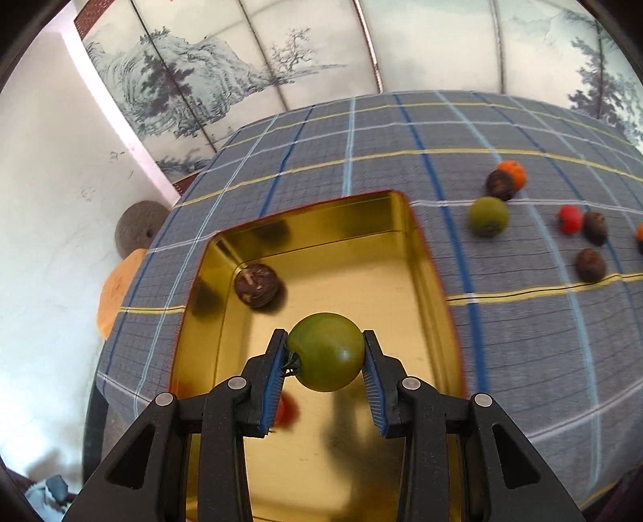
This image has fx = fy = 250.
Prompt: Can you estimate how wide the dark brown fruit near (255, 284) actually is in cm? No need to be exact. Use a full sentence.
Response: Side to side, the width of the dark brown fruit near (255, 284) is about 4 centimeters.

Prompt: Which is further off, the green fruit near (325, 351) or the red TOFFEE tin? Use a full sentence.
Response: Of the green fruit near (325, 351) and the red TOFFEE tin, the more remote from the camera is the red TOFFEE tin.

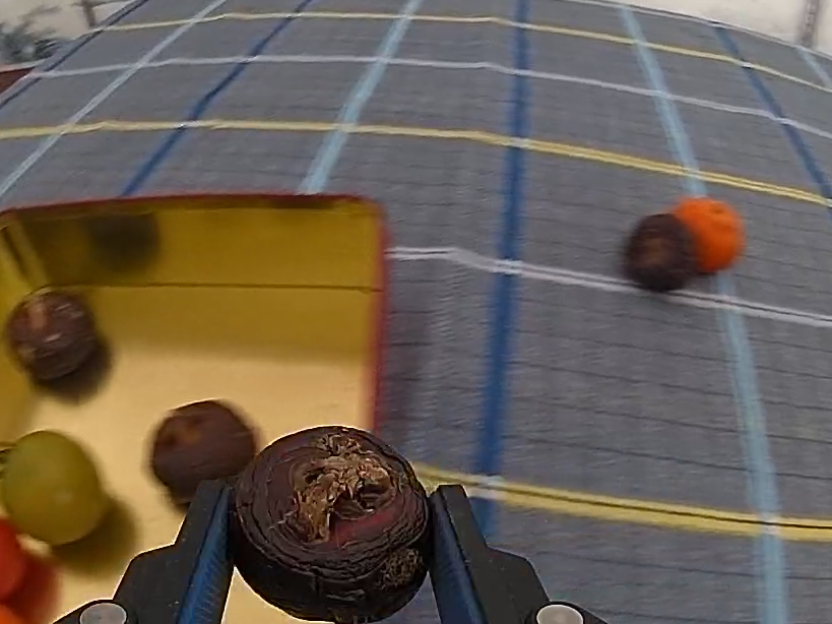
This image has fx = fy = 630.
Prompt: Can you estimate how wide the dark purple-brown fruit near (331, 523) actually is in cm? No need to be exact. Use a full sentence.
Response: Side to side, the width of the dark purple-brown fruit near (331, 523) is about 3 centimeters.

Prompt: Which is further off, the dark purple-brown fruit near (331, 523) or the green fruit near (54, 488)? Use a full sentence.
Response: Of the dark purple-brown fruit near (331, 523) and the green fruit near (54, 488), the more remote from the camera is the green fruit.

